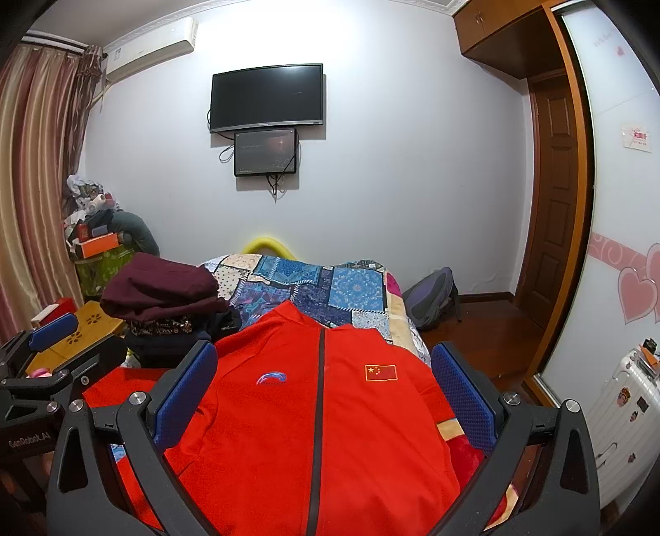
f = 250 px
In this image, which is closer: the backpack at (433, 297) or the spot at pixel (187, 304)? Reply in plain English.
The nearer to the camera, of the backpack at (433, 297) and the spot at pixel (187, 304), is the spot at pixel (187, 304).

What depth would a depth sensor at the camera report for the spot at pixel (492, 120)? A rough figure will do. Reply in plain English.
The range from the camera to the spot at pixel (492, 120) is 1383 millimetres.

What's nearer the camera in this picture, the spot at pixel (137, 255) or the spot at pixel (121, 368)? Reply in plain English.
Looking at the spot at pixel (137, 255) and the spot at pixel (121, 368), what sits nearer the lens is the spot at pixel (121, 368).

